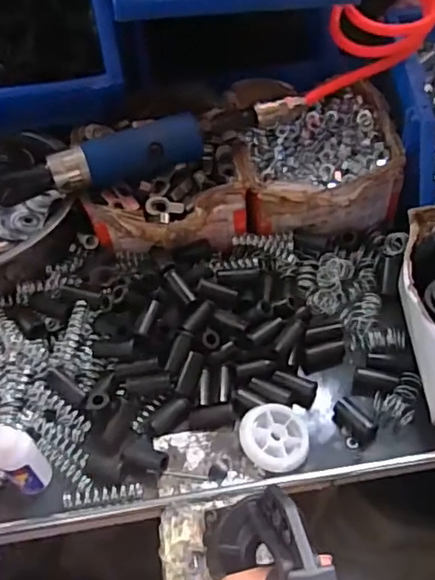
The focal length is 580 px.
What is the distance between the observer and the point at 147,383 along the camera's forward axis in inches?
16.92

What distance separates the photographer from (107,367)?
1.495ft

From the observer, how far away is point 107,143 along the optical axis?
18.45 inches

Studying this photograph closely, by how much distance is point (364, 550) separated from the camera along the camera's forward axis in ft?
1.886

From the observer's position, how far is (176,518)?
35.9 centimetres

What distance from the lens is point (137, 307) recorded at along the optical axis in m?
0.460

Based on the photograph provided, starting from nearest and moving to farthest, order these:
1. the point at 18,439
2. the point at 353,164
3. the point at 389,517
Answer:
1. the point at 18,439
2. the point at 353,164
3. the point at 389,517

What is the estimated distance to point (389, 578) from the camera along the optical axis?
563 mm

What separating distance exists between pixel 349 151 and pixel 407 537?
395 millimetres

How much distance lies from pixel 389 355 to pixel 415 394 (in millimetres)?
39

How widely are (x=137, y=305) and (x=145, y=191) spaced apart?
0.341ft

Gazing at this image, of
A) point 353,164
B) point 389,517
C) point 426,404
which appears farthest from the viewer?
point 389,517

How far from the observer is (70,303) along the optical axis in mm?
470

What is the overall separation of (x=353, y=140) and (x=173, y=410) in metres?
0.313

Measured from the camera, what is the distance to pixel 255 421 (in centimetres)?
40.3

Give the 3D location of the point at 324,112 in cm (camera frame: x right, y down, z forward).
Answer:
(10.8, -17.8, 59.0)

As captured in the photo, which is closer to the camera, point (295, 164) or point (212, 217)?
point (212, 217)

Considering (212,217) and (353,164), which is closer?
(212,217)

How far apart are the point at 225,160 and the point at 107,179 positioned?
110 millimetres

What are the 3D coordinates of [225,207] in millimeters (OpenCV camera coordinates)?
(7, -68, 484)

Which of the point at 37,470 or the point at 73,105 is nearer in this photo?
the point at 37,470

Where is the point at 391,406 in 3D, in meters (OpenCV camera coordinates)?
(0.128, 0.085, 0.416)

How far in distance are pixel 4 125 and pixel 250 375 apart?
0.323 m
